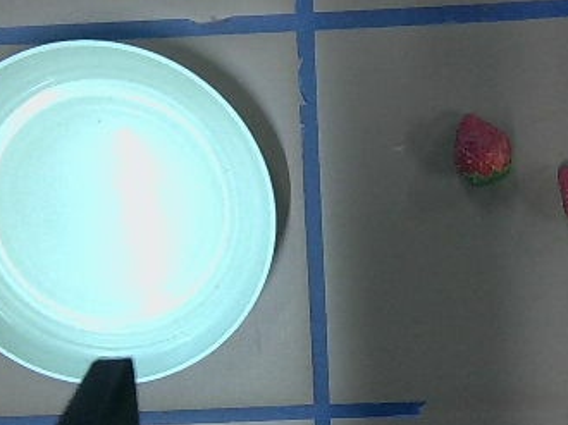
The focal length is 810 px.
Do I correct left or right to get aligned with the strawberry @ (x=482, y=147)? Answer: right
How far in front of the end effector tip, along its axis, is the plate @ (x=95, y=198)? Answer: 29.8 cm
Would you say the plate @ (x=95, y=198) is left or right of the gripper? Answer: left
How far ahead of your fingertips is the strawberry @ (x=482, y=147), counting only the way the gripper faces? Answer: 28.0 cm
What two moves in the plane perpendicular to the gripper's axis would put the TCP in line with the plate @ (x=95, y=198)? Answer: left 14.6 cm, down 3.1 cm
